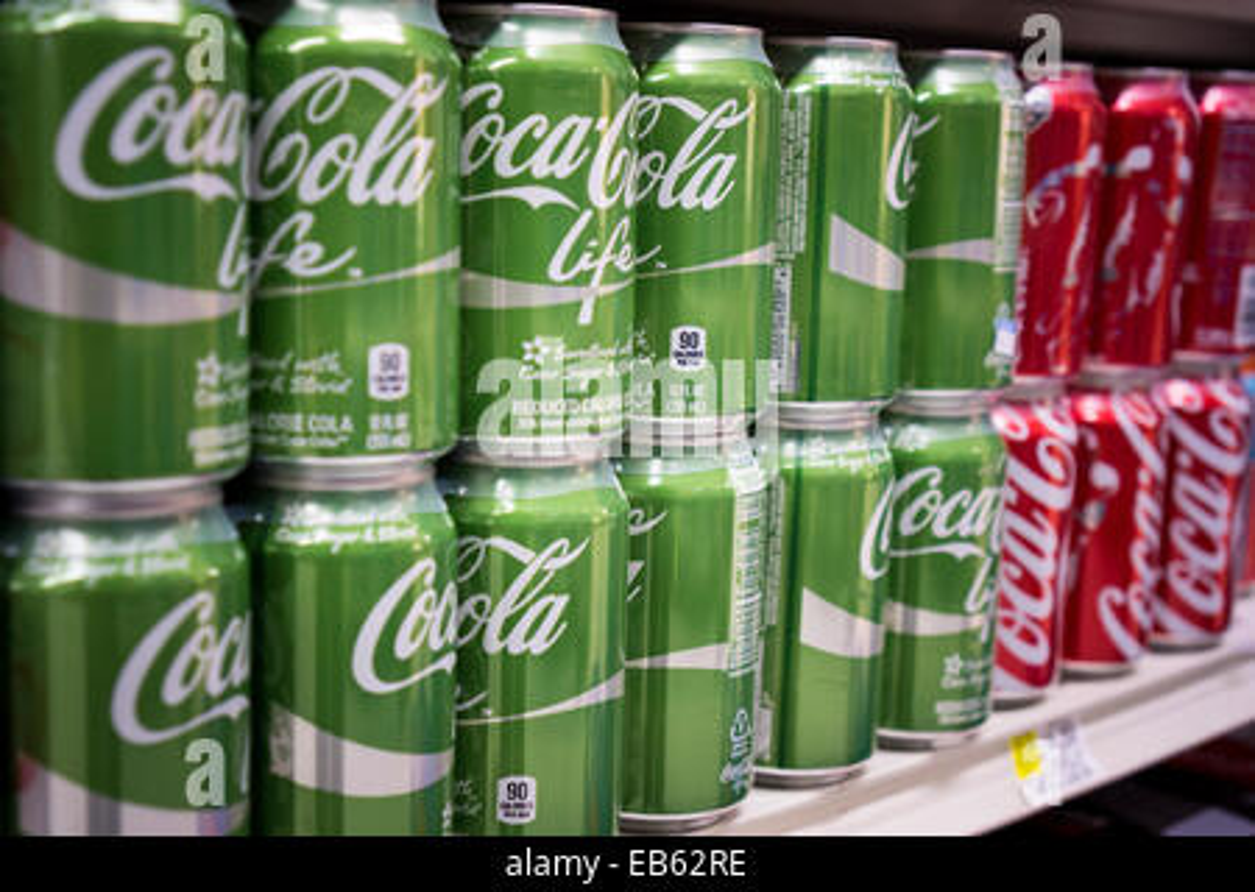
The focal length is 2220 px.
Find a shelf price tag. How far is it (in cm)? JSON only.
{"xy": [1052, 762], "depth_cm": 85.1}
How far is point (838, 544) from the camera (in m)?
0.755
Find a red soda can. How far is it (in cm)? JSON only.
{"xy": [1033, 539], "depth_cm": 84.3}
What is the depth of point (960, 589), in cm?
80.6
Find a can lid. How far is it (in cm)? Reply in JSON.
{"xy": [344, 472], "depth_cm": 62.7}
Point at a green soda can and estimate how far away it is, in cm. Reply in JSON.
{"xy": [690, 628], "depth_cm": 71.1}
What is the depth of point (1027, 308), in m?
0.840
